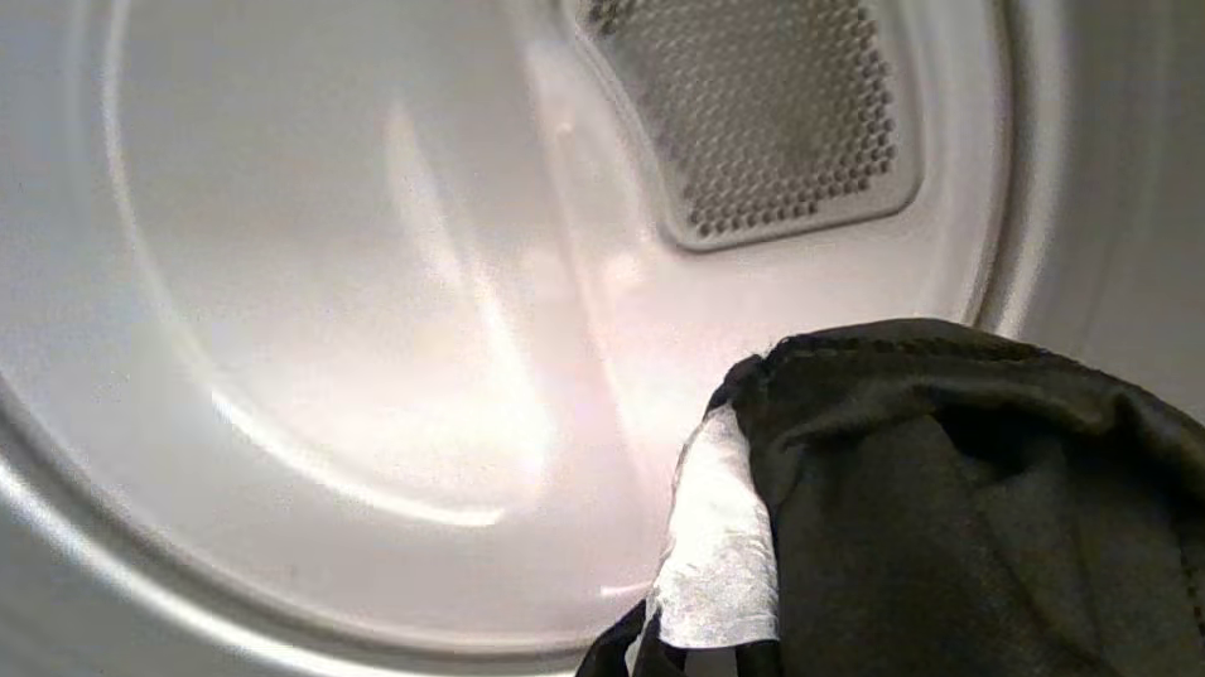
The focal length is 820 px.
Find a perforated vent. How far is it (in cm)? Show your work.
Location: (760, 114)
Edge pixels: (639, 126), (913, 82)
Size in the image = √((913 - 639)² + (126 - 82)²) = 278 px
Real size ≈ 17.2 cm
Depth = focal length × real size / size in the image = 820 × 17.2 / 278 = 50.7 cm
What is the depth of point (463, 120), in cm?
49.1
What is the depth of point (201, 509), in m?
0.521
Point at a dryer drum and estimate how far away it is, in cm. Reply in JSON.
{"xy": [305, 380], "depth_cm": 52.7}
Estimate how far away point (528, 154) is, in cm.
50.3
